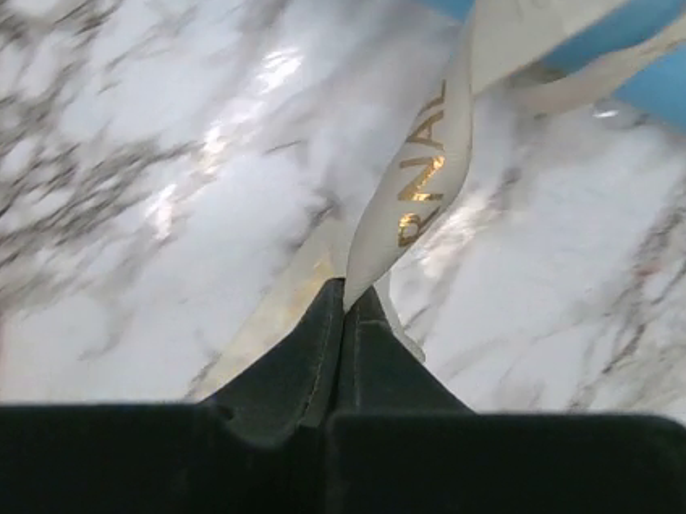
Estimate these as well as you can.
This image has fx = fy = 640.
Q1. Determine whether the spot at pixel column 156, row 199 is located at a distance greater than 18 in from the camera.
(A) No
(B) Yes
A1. (A)

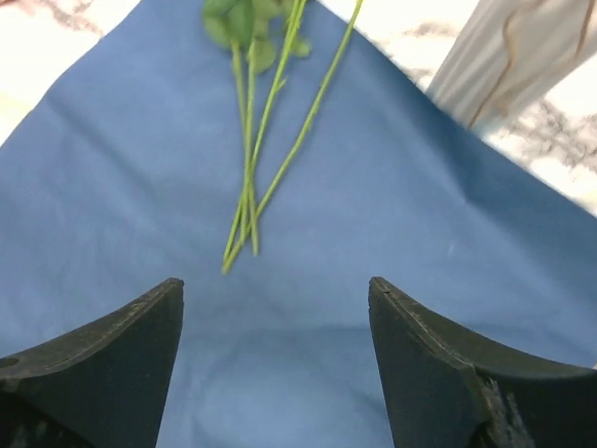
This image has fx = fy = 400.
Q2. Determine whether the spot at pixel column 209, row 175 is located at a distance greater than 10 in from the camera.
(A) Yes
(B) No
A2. (A)

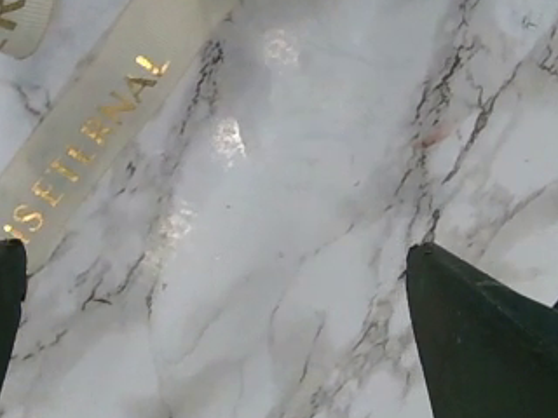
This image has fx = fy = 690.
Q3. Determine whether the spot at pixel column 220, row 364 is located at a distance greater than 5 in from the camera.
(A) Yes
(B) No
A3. (A)

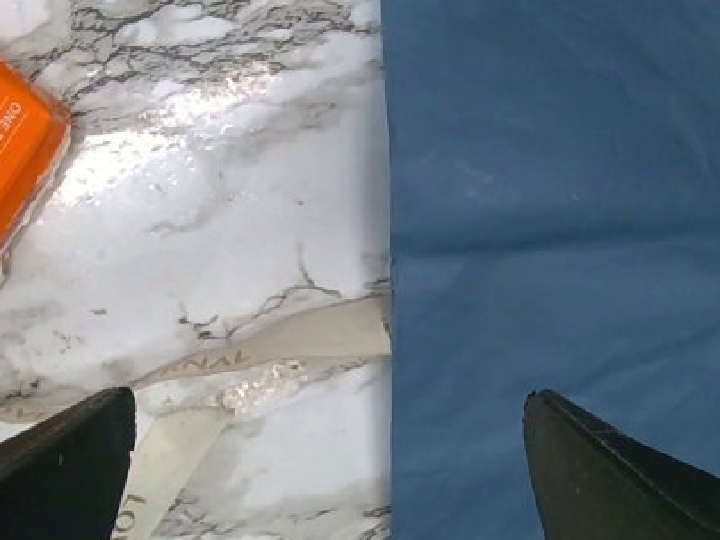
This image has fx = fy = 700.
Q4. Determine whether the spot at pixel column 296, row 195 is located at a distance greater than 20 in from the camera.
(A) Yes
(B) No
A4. (B)

